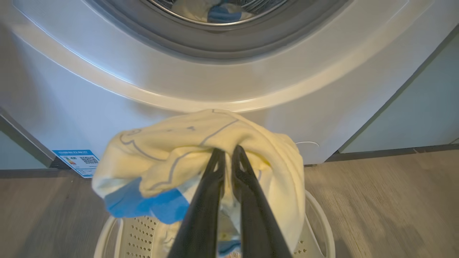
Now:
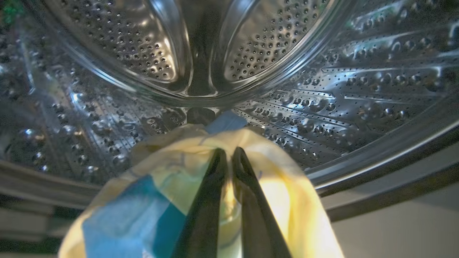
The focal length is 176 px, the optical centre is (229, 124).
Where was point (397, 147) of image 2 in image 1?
out of view
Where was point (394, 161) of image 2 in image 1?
out of view
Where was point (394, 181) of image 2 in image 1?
out of view
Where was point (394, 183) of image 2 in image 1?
out of view
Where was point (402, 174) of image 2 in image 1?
out of view
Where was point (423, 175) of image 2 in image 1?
out of view
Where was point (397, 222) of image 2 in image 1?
out of view
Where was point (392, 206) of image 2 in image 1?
out of view
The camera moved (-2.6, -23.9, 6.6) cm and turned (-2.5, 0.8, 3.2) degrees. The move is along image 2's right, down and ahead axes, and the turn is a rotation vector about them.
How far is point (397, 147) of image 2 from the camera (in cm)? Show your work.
In image 1: out of view, so can't triangulate
Estimated depth ≈ 13.6 cm
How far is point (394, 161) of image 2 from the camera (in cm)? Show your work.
In image 1: out of view, so can't triangulate
Estimated depth ≈ 13.4 cm
